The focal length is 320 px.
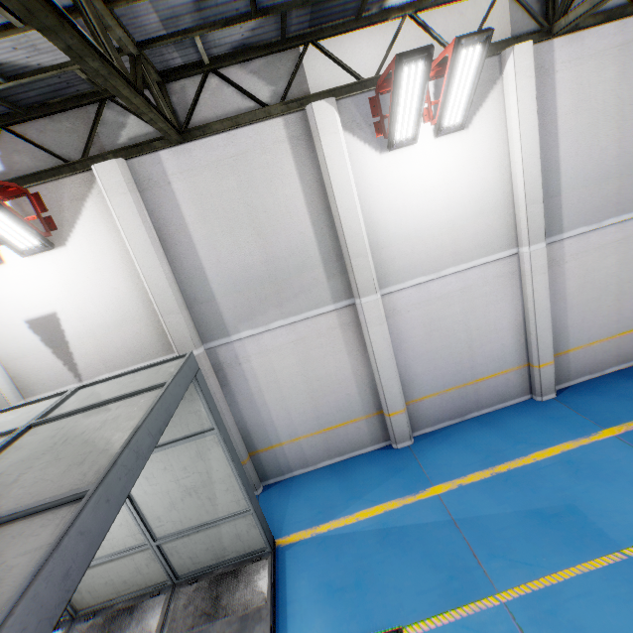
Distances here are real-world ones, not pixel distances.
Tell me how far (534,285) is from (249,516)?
7.93m

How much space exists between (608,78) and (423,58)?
185 inches

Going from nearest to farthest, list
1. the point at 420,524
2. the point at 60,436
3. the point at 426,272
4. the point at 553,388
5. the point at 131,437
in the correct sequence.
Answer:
the point at 131,437 < the point at 60,436 < the point at 420,524 < the point at 426,272 < the point at 553,388

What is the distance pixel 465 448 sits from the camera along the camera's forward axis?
24.8 ft

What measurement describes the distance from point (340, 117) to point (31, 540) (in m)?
7.20

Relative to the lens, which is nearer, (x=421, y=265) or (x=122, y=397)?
(x=122, y=397)

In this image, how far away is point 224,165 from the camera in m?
6.18

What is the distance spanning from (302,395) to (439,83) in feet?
23.6

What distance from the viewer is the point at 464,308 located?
760 cm

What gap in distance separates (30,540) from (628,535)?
25.6ft

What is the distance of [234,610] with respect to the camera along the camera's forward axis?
17.9 ft

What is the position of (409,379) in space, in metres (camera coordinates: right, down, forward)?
(2.32, 1.57, 7.93)

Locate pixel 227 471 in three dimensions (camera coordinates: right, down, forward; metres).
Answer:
(-1.61, 2.81, 5.75)

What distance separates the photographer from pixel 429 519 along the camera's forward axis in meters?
6.22

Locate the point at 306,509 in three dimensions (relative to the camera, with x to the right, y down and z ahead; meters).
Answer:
(-0.24, 4.39, 7.23)

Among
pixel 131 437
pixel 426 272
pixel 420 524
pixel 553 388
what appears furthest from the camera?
pixel 553 388

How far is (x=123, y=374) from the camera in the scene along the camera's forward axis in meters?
5.28

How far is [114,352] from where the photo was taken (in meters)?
6.88

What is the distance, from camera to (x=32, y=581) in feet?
6.10

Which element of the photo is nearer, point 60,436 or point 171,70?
point 60,436

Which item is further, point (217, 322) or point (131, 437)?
point (217, 322)

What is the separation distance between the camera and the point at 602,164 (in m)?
7.07

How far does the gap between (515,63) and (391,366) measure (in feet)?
21.4
